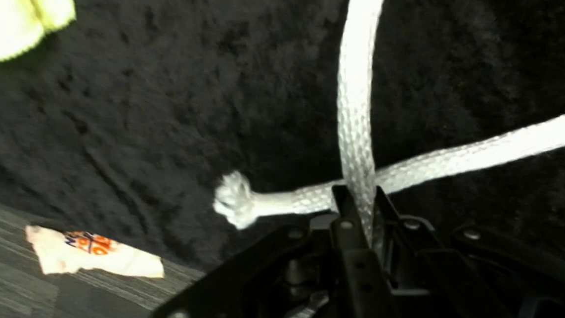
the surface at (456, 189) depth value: 19.1 centimeters
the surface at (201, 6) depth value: 18.9 centimeters
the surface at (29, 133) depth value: 22.2 centimeters
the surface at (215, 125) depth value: 20.4 centimeters
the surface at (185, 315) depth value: 8.5 centimeters
